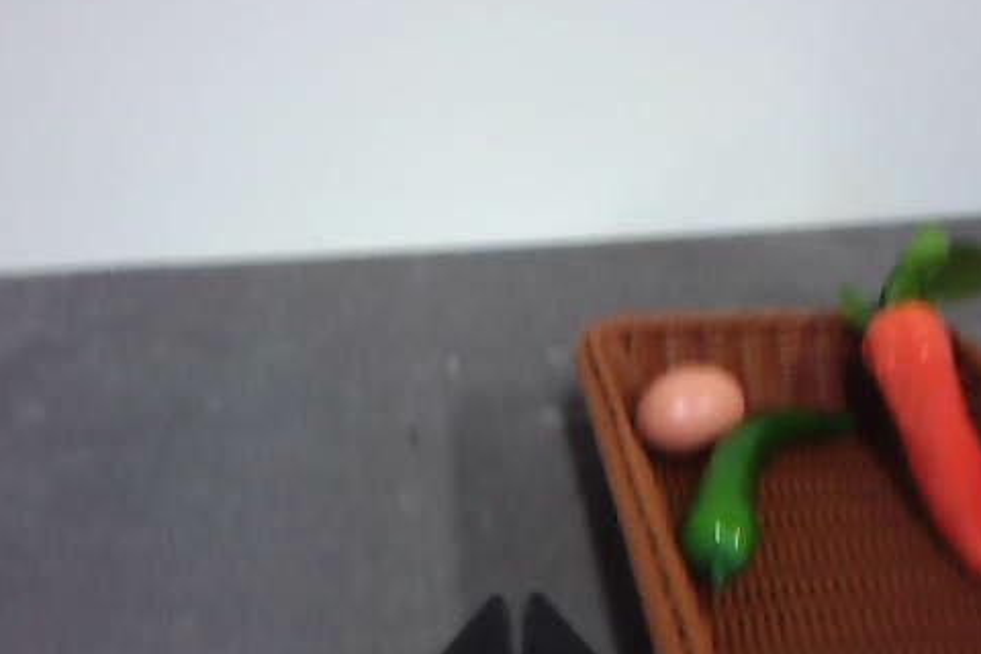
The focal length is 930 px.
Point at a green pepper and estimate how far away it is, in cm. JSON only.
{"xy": [718, 534], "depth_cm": 37.0}
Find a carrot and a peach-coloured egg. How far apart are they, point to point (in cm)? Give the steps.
Carrot: at (904, 344), depth ≈ 45.1 cm
Peach-coloured egg: at (691, 405), depth ≈ 45.3 cm
Difference across the image ≈ 10.6 cm
Depth difference = 45.3 - 45.1 = 0.2 cm
Straight-line distance = √(difference across the image² + depth difference²) = √(10.6² + 0.2²) = 10.6 cm
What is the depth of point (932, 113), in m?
0.787
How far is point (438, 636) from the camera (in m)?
0.383
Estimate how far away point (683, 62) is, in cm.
73.2
